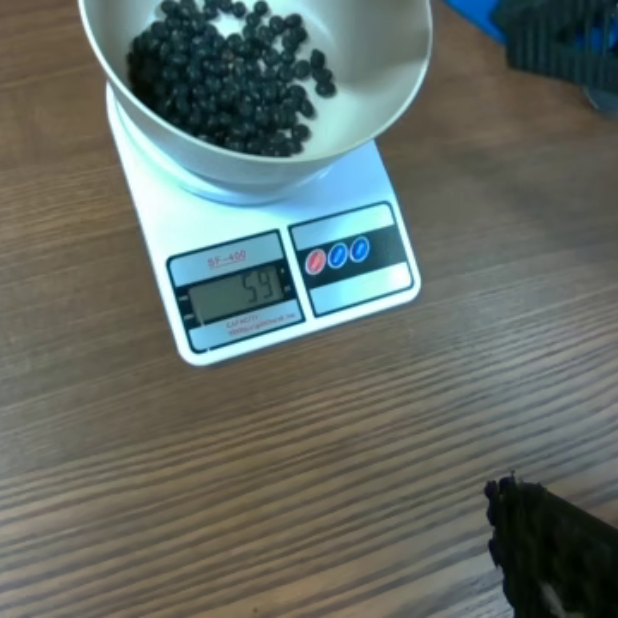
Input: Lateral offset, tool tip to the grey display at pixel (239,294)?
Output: 4 mm left
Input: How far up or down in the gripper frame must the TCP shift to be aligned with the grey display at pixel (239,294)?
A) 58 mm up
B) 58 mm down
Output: B)
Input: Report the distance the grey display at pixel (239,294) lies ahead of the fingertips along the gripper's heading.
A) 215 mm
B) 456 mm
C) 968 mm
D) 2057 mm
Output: A)
